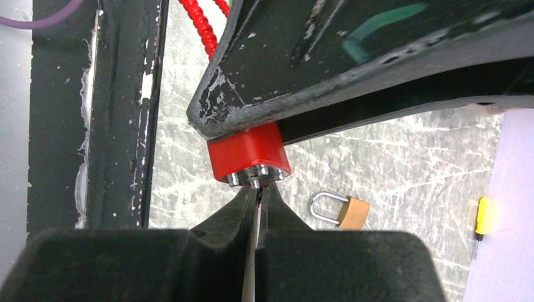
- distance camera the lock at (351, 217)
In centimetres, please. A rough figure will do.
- 46 centimetres
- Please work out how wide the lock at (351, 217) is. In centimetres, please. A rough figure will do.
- 5 centimetres
